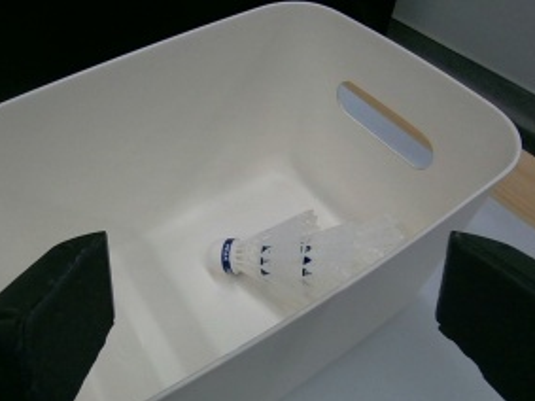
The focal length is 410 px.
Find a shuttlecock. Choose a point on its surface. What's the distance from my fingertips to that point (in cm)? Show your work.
Where the fingertips would meet: at (271, 250), depth ≈ 11.2 cm
Shuttlecock: at (299, 258), depth ≈ 27.0 cm
Forward = object depth - fingertip depth = 27.0 - 11.2 = 15.8 cm
Right of the fingertips ≈ 3.1 cm
Down from the fingertips ≈ 1.4 cm
Distance = √(forward² + right² + down²) = √(15.8² + 3.1² + 1.4²) = 16.2 cm
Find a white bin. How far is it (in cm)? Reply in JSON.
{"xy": [197, 139], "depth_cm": 30.5}
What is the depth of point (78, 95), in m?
0.234
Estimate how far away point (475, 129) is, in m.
0.204
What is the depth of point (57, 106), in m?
0.232
